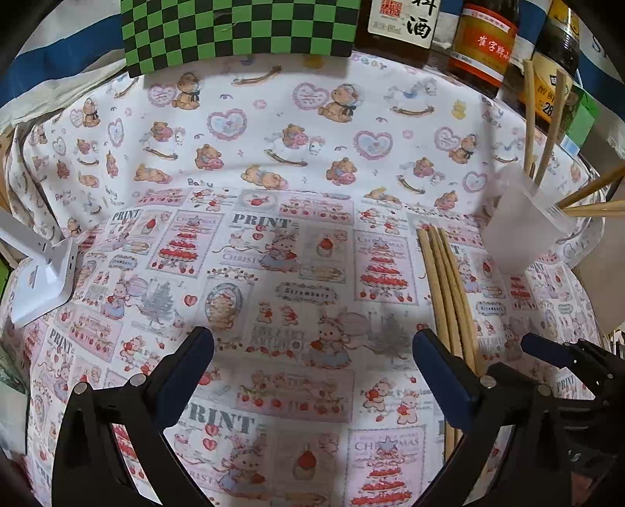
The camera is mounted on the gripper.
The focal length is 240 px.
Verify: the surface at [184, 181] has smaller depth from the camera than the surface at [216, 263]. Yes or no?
No
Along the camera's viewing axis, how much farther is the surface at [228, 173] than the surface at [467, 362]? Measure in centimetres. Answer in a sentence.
Depth difference is 7.7 cm.
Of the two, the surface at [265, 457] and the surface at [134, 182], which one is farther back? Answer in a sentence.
The more distant is the surface at [134, 182].
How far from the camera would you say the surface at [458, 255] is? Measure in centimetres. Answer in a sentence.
Its depth is about 21.1 cm.
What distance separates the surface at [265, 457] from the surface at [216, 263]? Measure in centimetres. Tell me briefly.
14.6 cm
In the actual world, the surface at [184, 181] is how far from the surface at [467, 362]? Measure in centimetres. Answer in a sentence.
I'd say 31.5 cm.
